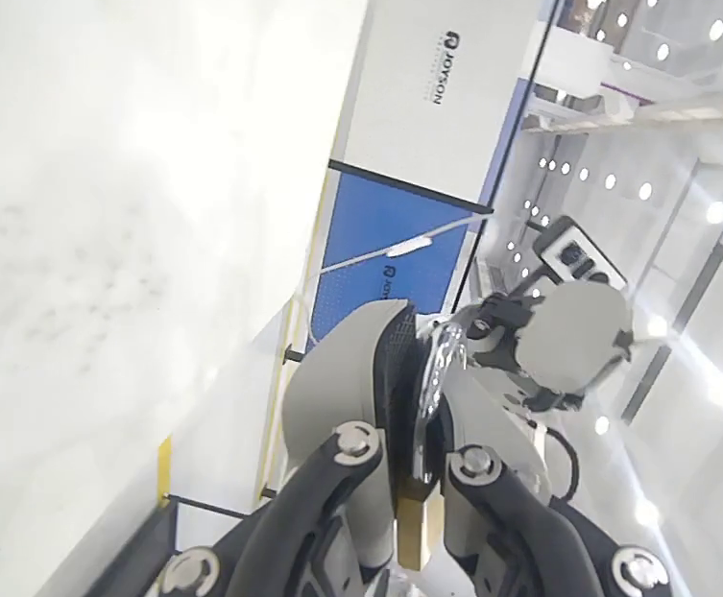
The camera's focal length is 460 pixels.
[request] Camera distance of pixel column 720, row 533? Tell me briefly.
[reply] Estimated at 18.1ft.
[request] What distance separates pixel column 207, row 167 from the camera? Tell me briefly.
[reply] Around 1.1ft.
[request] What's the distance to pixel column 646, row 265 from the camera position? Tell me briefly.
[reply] Approximately 25.1ft.
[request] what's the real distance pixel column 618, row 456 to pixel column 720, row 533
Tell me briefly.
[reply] ~6.2ft
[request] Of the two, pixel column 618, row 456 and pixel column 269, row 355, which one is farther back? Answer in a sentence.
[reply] Pixel column 618, row 456 is deeper.
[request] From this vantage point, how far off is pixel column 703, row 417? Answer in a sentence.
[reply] That's 20.5ft.
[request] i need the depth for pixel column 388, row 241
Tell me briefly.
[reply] Approximately 10.9ft.
